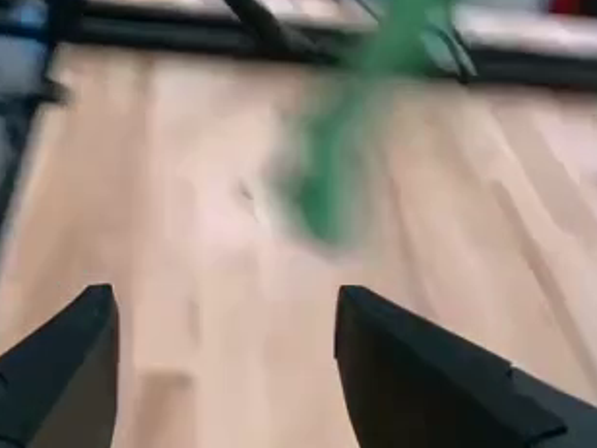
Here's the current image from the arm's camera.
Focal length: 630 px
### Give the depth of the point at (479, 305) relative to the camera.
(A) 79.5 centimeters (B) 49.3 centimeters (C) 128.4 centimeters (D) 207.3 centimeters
B

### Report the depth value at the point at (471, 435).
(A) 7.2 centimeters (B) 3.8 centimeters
A

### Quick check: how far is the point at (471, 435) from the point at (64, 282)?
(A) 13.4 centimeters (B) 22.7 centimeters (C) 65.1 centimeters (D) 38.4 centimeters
D

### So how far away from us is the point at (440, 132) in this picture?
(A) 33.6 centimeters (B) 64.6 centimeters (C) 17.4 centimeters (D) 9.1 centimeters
B

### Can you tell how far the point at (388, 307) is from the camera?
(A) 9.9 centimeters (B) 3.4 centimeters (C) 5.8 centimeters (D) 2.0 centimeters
A

